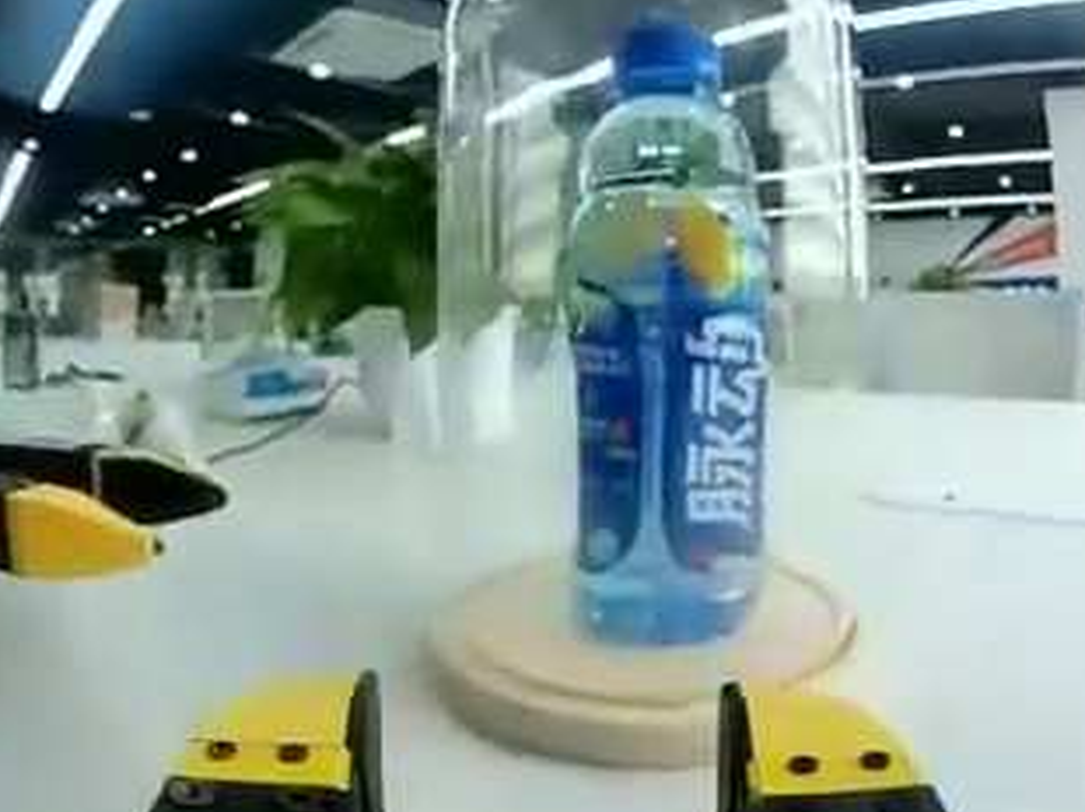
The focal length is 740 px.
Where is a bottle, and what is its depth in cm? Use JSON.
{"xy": [666, 232], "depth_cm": 22.4}
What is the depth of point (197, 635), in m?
0.25
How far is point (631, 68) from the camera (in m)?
0.24
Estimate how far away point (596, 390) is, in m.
0.24
